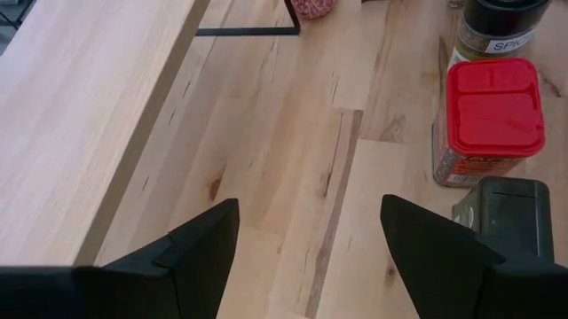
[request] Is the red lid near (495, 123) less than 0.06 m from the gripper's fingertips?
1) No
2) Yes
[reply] 1
